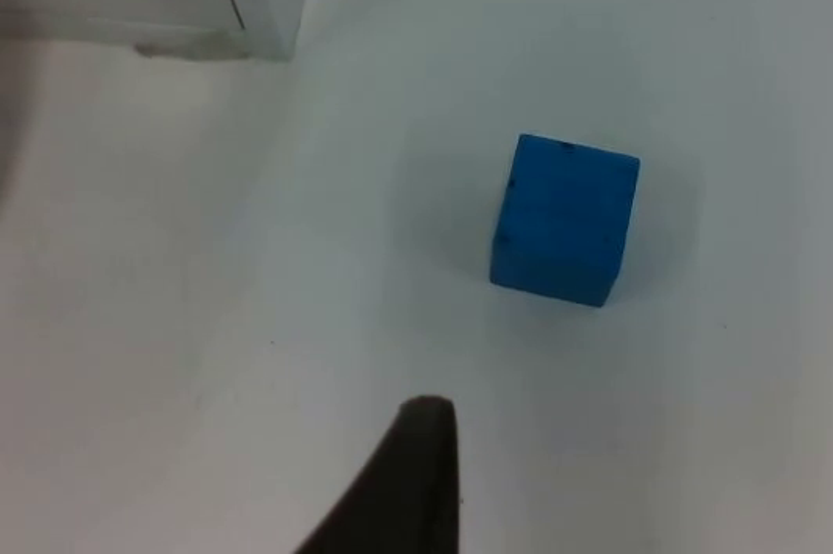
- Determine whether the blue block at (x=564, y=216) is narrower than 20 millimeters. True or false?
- False
